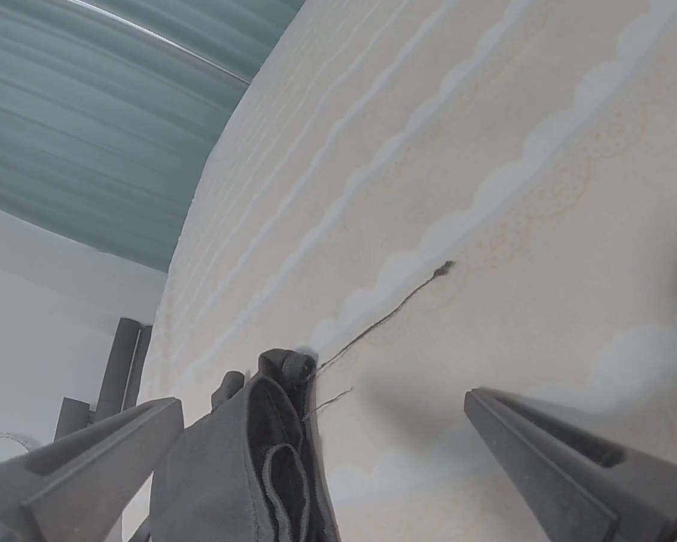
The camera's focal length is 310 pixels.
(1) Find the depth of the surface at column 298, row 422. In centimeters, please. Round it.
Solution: approx. 15 cm
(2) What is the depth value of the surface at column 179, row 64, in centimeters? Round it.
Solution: approx. 118 cm
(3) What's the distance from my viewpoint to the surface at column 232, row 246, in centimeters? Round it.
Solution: approx. 38 cm
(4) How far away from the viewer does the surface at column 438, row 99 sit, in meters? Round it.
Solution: approx. 0.15 m
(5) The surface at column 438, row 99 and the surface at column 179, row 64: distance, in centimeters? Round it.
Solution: approx. 158 cm
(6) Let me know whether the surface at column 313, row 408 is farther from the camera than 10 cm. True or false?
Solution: true
